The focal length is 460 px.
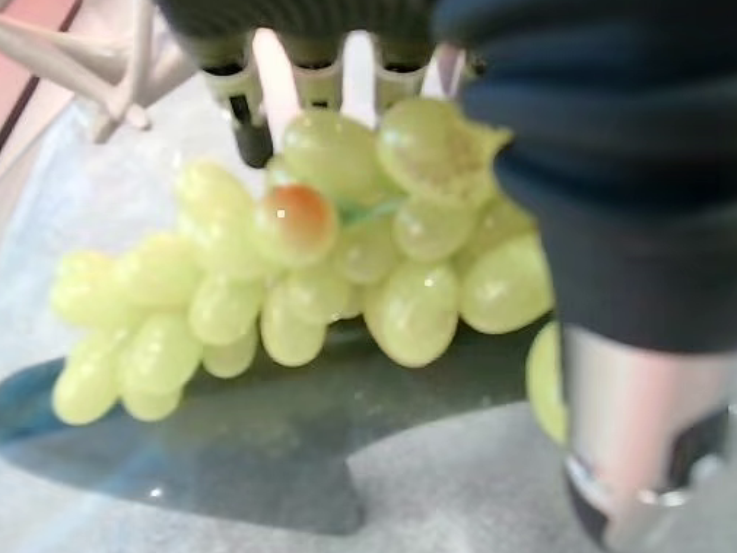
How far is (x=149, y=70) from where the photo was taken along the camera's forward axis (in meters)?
0.315

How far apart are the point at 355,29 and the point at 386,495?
120mm

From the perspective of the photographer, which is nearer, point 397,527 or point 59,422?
point 397,527

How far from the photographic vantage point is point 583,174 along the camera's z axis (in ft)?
0.186

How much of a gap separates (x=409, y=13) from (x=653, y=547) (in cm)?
12.2

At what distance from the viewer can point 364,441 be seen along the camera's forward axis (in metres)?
0.144

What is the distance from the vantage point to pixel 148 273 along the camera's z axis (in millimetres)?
139

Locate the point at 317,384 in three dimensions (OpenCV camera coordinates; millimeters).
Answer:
(-18, 38, 156)

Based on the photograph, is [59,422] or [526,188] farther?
[59,422]

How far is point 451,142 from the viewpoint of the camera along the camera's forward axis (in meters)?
0.107

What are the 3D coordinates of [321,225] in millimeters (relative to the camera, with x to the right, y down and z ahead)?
(-12, -13, 116)

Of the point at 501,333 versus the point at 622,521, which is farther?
the point at 501,333

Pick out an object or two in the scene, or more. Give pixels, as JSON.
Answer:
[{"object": "grapes", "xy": [314, 279]}, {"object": "white rack", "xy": [37, 15]}]

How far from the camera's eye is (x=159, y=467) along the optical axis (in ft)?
0.526

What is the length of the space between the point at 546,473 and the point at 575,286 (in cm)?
7.7

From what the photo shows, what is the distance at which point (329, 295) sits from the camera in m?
0.129

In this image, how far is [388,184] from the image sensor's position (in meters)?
0.126
